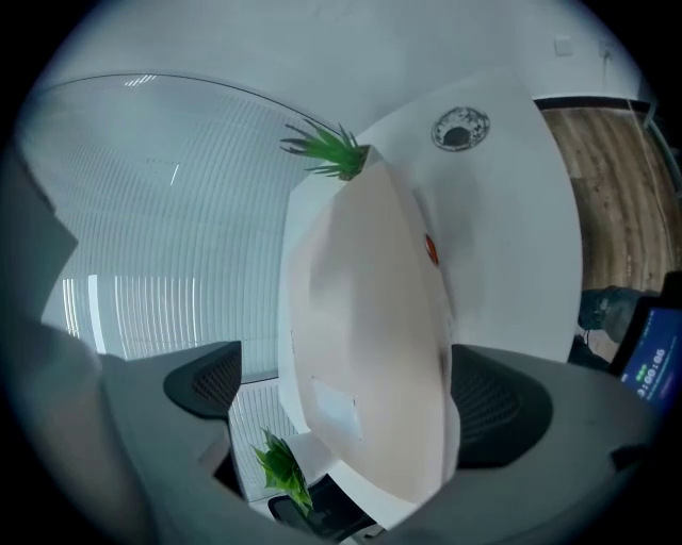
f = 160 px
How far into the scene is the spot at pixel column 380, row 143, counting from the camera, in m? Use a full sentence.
From the viewpoint of this photo, the spot at pixel column 380, row 143 is 0.233 m away.

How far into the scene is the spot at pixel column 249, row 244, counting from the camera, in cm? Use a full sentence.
From the viewpoint of this photo, the spot at pixel column 249, row 244 is 49.7 cm away.

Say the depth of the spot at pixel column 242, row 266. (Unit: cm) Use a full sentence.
The distance from the camera to the spot at pixel column 242, row 266 is 48.5 cm.

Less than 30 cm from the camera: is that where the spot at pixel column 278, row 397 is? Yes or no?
no

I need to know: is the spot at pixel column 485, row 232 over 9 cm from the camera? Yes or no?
yes

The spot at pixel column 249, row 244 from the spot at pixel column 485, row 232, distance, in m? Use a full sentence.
The segment joining the spot at pixel column 249, row 244 and the spot at pixel column 485, row 232 has a length of 0.587 m.

